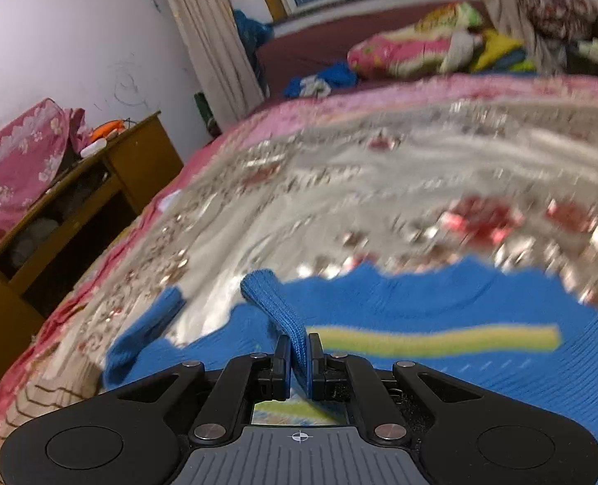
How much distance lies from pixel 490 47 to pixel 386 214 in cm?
145.7

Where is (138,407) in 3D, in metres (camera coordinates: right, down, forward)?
(-0.038, 0.038, 0.058)

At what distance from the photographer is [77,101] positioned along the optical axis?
4.253ft

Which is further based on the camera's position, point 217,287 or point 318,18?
point 318,18

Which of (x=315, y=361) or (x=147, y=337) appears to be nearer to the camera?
(x=315, y=361)

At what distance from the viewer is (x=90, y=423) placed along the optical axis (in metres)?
0.047

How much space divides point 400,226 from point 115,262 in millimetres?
615

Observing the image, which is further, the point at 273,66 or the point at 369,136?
the point at 273,66

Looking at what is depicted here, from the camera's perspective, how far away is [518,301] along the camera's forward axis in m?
0.221

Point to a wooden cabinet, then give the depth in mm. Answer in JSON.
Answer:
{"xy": [93, 197], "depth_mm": 1008}

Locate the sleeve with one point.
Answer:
(275, 312)

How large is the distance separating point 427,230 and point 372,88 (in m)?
1.208

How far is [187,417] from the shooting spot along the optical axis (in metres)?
0.068

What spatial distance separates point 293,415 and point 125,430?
0.641 feet

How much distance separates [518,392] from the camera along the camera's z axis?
0.534 feet

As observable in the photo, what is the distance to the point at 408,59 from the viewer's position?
48.82 inches

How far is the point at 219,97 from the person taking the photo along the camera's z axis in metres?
2.001

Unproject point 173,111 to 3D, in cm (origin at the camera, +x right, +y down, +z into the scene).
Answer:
(-90.2, -96.2, 197.2)

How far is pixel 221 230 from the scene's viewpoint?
0.527 m
